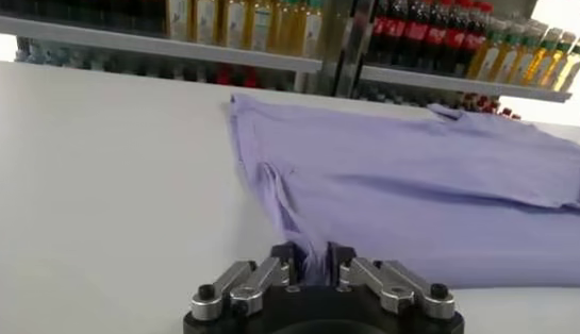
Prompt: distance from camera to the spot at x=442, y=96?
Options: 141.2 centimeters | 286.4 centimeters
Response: 141.2 centimeters

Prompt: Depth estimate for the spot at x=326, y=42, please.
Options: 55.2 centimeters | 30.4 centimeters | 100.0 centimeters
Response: 100.0 centimeters

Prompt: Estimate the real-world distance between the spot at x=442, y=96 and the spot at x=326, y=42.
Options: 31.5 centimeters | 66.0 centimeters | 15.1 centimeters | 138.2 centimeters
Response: 66.0 centimeters

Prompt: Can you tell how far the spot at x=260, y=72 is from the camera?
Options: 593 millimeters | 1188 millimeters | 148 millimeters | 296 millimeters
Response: 1188 millimeters

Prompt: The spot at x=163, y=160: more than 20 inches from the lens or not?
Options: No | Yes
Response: No

